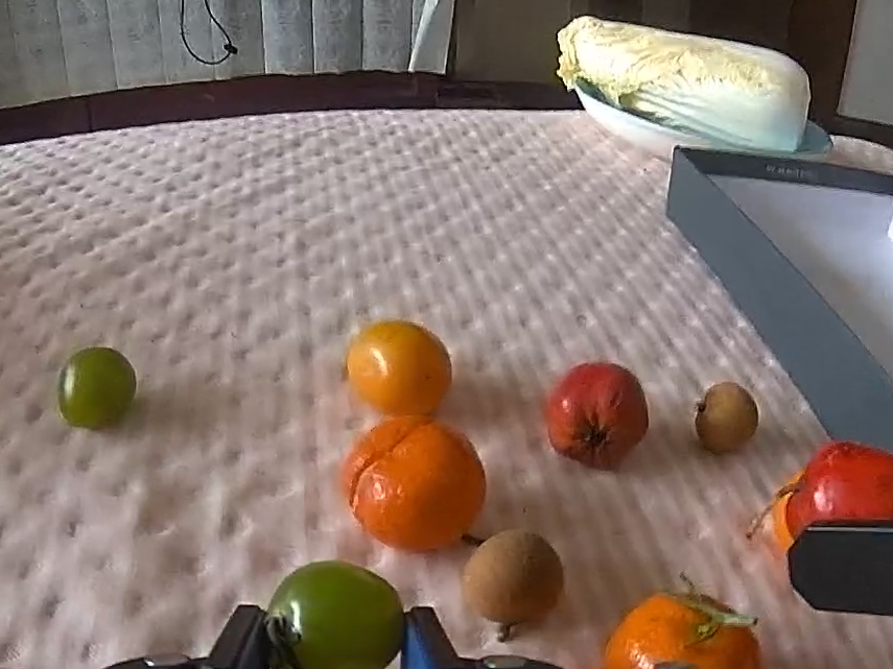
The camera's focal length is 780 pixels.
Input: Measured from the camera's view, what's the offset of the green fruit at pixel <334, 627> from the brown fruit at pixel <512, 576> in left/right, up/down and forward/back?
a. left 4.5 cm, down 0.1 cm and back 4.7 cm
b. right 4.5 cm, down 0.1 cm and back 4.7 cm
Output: a.
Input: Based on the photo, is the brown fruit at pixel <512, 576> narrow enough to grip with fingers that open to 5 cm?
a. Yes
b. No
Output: a.
